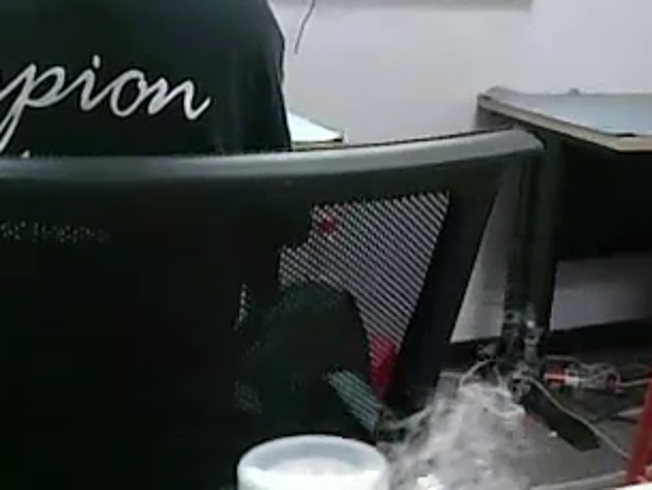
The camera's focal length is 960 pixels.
How far off is pixel [561, 259] from whoever took this picture, in meters? Reply in plain English. Answer: Maybe 2.44 meters.
How much distance separates the camera from pixel [268, 401], in meters? Reply in plain English. Answer: Somewhere near 0.59 meters.
Which lies at the greater depth: pixel [644, 381] or pixel [439, 270]? Reply in plain English. Answer: Probably pixel [644, 381].
Pixel [467, 221] and pixel [415, 118]: which one is nearer to the camera? Reply in plain English. Answer: That would be pixel [467, 221].
